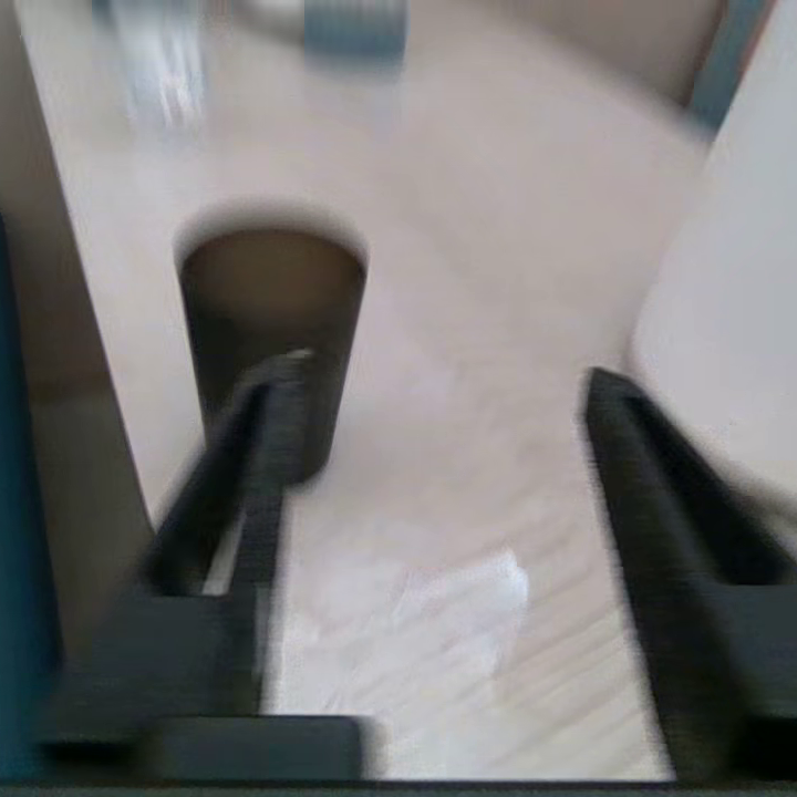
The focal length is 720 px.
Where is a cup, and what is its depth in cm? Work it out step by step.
Location: (269, 267)
Endpoints: (187, 324), (349, 357)
Size in the image = sqrt((349 - 187)^2 + (357 - 324)^2) = 165 px
True size ≈ 6.9 cm
Depth = focal length * true size / size in the image = 720 * 6.9 / 165 = 30.1 cm
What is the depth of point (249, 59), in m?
0.833
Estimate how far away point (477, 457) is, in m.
0.394
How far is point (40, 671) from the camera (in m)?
0.567
